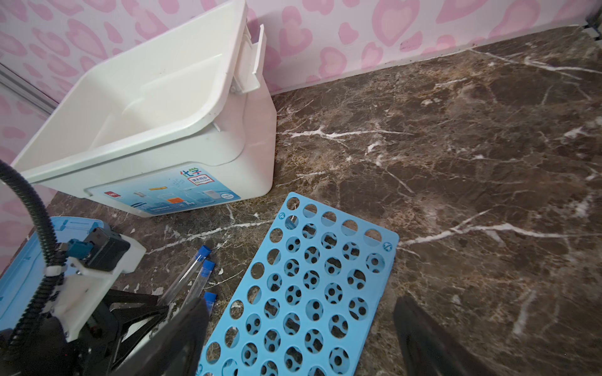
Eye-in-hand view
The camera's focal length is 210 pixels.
As far as I can tell, the spot at column 76, row 109 is 13.4 inches from the camera.
As far as I can tell, the spot at column 204, row 60 is 13.9 inches from the camera.
As far as I can tell, the spot at column 189, row 120 is 7.2 inches from the camera.
As far as I can tell, the spot at column 451, row 133 is 11.3 inches from the camera.
As far as I can tell, the spot at column 272, row 75 is 18.3 inches from the camera.
As far as I can tell, the spot at column 294, row 57 is 16.9 inches from the camera.
In camera coordinates, the spot at column 93, row 156 has a depth of 8.3 inches.
